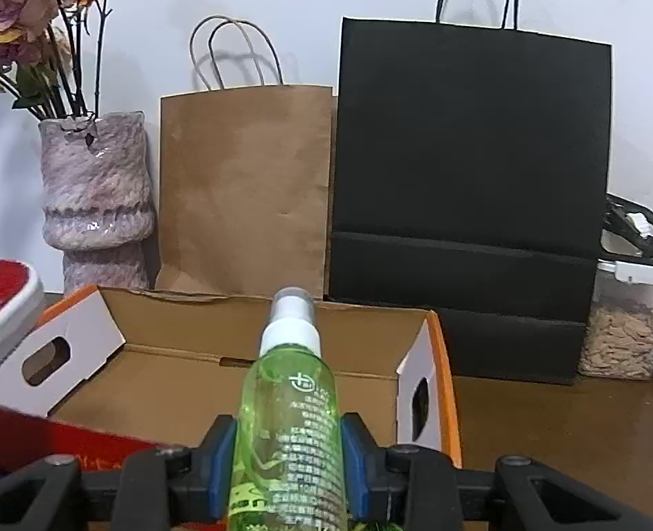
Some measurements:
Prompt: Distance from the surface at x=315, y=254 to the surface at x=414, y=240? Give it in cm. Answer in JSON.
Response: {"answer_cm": 10.4}

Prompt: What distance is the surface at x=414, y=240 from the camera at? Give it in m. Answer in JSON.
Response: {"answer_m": 0.457}

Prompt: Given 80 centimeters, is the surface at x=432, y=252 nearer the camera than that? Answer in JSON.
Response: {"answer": true}

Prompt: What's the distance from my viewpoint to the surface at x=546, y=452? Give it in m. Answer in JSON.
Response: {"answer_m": 0.349}

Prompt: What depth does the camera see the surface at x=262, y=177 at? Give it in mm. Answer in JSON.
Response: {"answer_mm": 509}

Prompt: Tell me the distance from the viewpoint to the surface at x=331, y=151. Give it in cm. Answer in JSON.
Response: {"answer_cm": 50.4}

